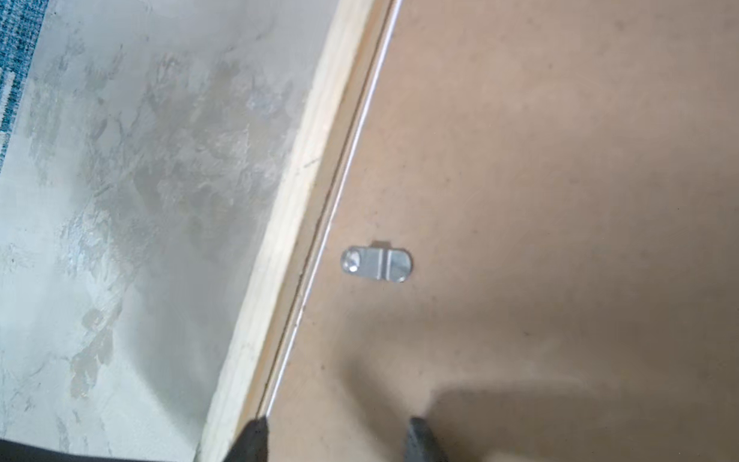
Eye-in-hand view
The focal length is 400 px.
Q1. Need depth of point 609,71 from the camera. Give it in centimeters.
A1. 9.4 centimeters.

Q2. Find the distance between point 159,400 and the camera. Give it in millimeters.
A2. 184 millimeters.

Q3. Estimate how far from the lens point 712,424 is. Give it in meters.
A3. 0.078 meters.

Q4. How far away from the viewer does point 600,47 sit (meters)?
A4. 0.096 meters.

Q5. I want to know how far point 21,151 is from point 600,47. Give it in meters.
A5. 0.487 meters.

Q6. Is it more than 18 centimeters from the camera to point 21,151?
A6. Yes.

